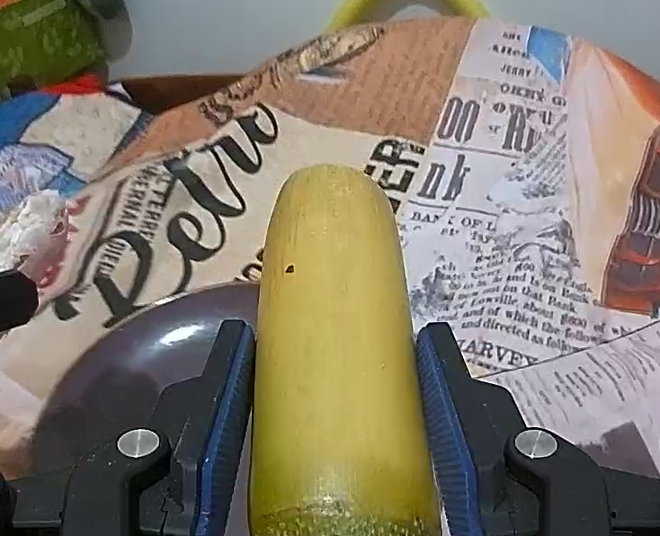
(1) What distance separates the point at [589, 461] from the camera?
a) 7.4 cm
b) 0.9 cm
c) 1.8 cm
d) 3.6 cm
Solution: a) 7.4 cm
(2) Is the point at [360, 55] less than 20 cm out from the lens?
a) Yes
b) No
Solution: b) No
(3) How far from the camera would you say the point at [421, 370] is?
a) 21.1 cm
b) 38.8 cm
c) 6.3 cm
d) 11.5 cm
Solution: d) 11.5 cm
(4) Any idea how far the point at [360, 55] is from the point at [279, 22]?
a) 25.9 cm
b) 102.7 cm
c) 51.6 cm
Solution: b) 102.7 cm
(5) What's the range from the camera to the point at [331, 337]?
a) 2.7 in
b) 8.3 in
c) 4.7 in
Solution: c) 4.7 in
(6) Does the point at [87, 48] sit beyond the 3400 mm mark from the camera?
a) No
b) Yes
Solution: a) No
